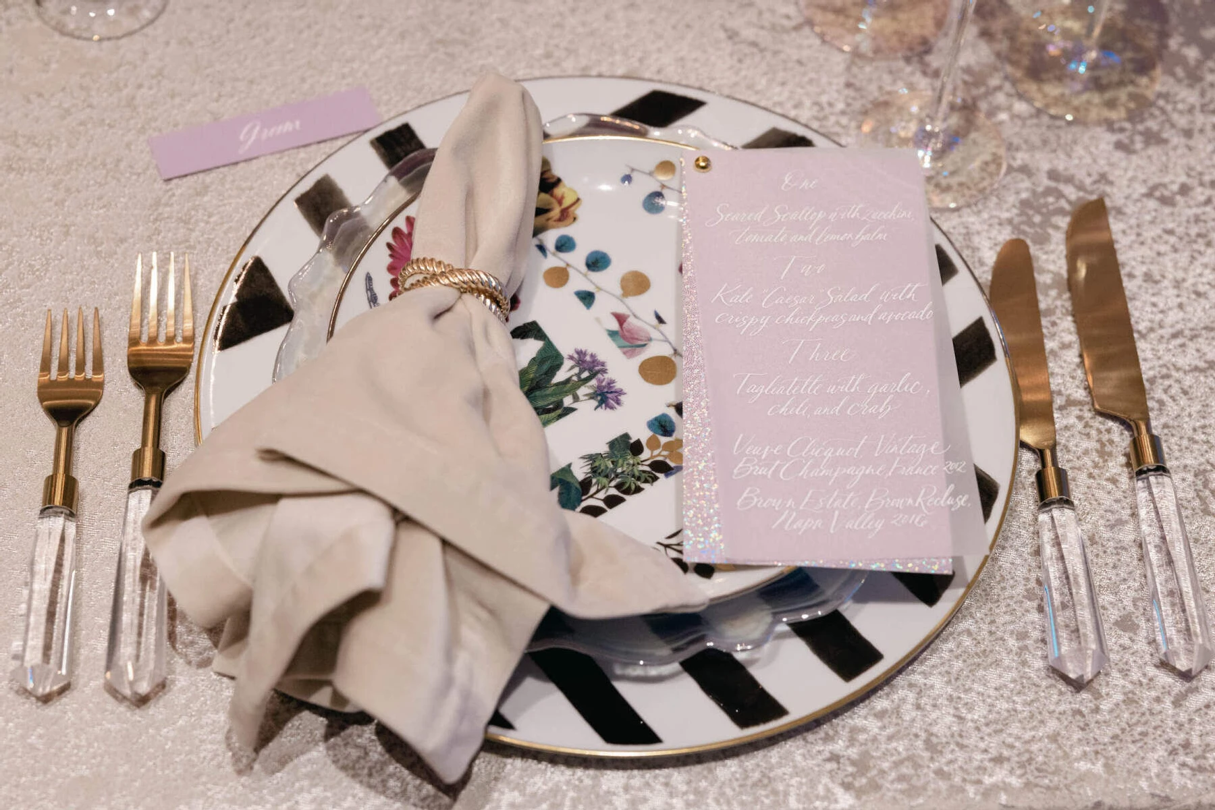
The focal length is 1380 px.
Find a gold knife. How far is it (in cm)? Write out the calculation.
Pixel: (1054, 495)
Opposite edges: (1006, 243), (1083, 684)
Size in pixels = √((1083 − 1006)² + (684 − 243)²) = 448 px
Actual size ≈ 17.9 cm
Depth = focal length × actual size ÷ size in pixels = 1380 × 17.9 ÷ 448 = 55.1 cm
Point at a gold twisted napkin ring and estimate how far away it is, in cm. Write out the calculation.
Pixel: (455, 281)
Opposite edges: (402, 267), (509, 299)
Size in pixels = √((509 − 402)² + (299 − 267)²) = 112 px
Actual size ≈ 4.3 cm
Depth = focal length × actual size ÷ size in pixels = 1380 × 4.3 ÷ 112 = 53.0 cm
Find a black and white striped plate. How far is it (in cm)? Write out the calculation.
Pixel: (705, 678)
Opposite edges: (304, 180), (893, 671)
Size in pixels = √((893 − 304)² + (671 − 180)²) = 767 px
Actual size ≈ 28.9 cm
Depth = focal length × actual size ÷ size in pixels = 1380 × 28.9 ÷ 767 = 52.0 cm
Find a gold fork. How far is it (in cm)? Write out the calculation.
Pixel: (146, 478)
Opposite edges: (131, 700), (171, 256)
Size in pixels = √((171 − 131)² + (700 − 256)²) = 446 px
Actual size ≈ 16.7 cm
Depth = focal length × actual size ÷ size in pixels = 1380 × 16.7 ÷ 446 = 51.7 cm
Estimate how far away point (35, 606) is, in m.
0.52
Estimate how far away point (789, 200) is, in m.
0.57
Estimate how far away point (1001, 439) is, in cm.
54.7
